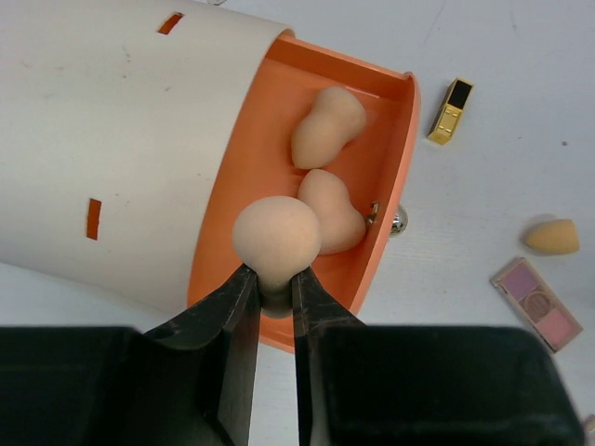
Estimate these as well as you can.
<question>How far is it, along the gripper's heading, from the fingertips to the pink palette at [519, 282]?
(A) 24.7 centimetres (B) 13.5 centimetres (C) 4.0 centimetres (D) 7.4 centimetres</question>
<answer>B</answer>
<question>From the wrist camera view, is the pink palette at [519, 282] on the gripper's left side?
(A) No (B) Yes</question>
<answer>A</answer>
